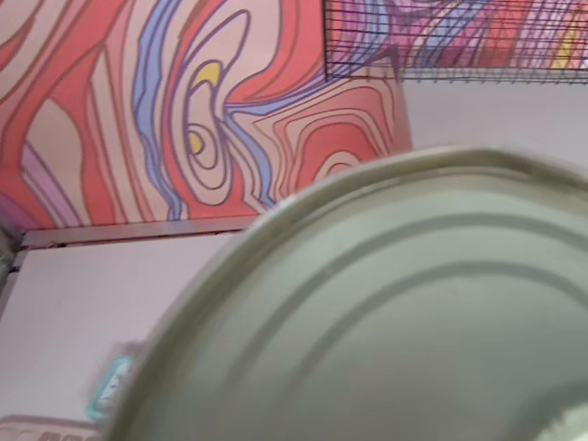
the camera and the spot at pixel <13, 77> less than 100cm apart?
Yes
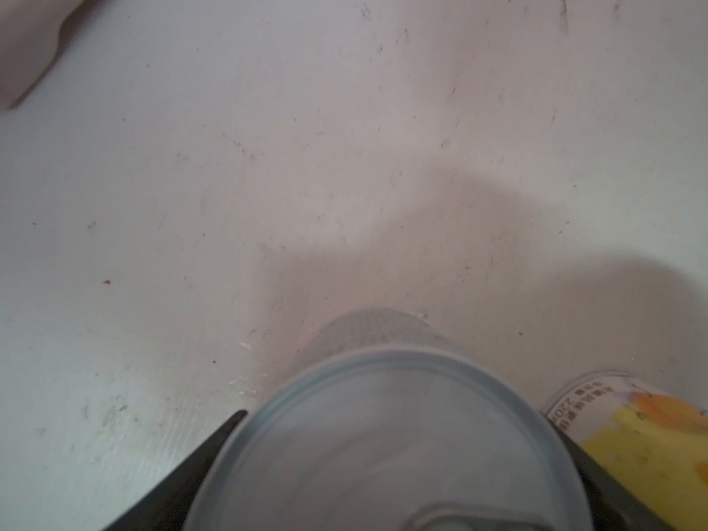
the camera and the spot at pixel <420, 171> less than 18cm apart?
Yes
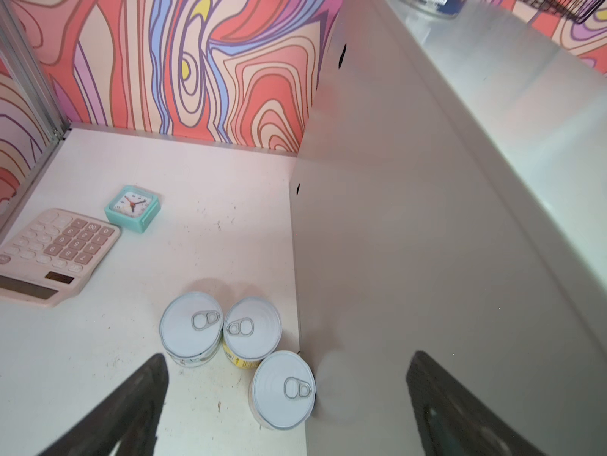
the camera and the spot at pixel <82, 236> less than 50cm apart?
Yes
